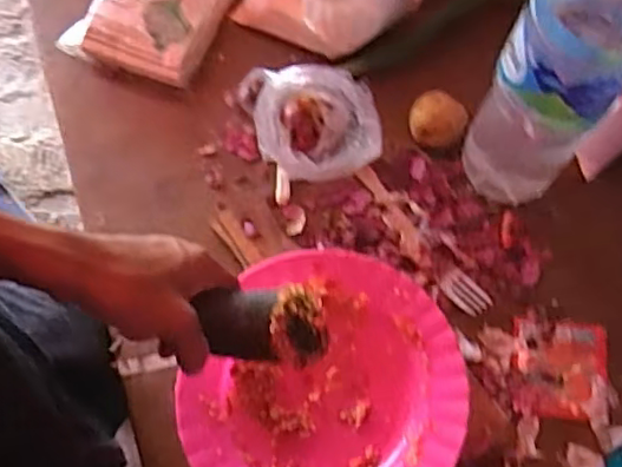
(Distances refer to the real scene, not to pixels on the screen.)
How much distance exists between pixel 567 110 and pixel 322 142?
24.2 centimetres

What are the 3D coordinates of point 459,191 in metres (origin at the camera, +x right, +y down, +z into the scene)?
(0.137, -0.039, 0.651)

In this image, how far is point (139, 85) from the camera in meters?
0.690

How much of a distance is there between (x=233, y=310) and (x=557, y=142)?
27.6 cm

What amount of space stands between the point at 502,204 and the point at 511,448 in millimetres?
212

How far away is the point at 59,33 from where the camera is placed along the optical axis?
0.693m

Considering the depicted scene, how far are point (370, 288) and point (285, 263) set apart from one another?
2.87 inches

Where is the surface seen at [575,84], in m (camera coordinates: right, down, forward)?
(0.168, -0.095, 0.445)

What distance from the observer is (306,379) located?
1.920 ft

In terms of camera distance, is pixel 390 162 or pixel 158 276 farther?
pixel 390 162

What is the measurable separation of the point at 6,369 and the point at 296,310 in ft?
0.571

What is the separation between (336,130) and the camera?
2.141 feet

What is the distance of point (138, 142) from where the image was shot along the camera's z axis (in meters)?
0.660

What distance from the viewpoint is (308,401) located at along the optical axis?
1.883 ft

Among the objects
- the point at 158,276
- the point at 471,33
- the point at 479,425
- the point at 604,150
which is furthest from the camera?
the point at 471,33

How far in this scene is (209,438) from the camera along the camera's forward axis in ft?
1.802

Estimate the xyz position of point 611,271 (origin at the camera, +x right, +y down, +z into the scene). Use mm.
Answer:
(276, 35, 646)

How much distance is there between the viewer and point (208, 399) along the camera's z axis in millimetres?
559

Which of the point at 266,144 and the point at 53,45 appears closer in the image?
the point at 266,144

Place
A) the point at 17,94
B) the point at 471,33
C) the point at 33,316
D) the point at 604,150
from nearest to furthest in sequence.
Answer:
the point at 33,316, the point at 604,150, the point at 471,33, the point at 17,94

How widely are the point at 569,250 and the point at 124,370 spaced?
1.338 ft

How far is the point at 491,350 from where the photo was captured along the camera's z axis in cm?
60.8

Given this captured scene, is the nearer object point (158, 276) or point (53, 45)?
point (158, 276)
